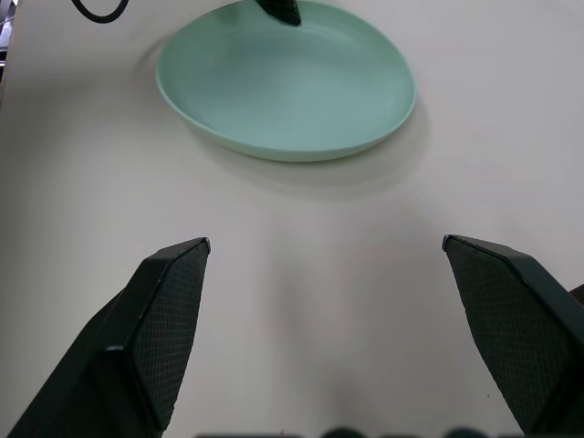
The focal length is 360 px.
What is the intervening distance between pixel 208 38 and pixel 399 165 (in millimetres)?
188

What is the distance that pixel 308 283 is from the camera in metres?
0.192

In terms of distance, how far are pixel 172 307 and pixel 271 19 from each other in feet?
1.040

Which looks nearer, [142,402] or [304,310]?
[142,402]

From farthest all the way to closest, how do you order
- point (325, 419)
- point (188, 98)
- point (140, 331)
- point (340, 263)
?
point (188, 98) > point (340, 263) > point (325, 419) > point (140, 331)

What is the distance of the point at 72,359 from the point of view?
2.27 inches

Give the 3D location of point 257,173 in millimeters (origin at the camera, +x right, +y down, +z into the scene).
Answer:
(-19, -29, 232)

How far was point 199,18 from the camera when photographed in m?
0.292

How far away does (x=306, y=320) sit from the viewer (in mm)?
180

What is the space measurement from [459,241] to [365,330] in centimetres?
9.3

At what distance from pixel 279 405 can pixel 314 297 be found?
54mm

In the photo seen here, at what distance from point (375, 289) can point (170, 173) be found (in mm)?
142

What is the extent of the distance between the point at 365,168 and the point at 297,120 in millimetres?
62

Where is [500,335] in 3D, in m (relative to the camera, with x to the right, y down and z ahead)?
(0.045, 0.025, 0.077)

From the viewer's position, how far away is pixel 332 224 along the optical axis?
0.215 m

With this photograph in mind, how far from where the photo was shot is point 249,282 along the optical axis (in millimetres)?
190

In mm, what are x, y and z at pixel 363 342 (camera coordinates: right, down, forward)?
(36, 59, 173)

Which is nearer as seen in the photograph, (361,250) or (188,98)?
(361,250)

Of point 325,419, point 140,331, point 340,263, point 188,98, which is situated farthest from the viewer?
point 188,98

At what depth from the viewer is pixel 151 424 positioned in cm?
6.7

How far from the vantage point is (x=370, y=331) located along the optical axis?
0.576 feet

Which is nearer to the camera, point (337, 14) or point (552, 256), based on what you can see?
point (552, 256)

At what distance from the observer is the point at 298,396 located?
0.522 feet
